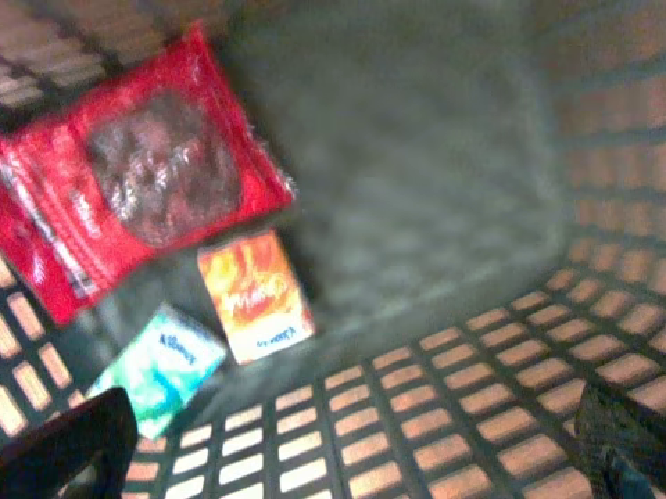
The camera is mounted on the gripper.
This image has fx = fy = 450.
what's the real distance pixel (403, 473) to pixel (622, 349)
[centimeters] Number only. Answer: 13.5
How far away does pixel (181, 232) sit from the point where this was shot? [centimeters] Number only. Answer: 27.9
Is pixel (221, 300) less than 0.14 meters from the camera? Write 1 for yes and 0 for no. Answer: 0
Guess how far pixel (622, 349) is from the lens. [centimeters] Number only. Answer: 23.3
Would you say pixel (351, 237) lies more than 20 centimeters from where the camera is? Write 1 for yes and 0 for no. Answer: 1
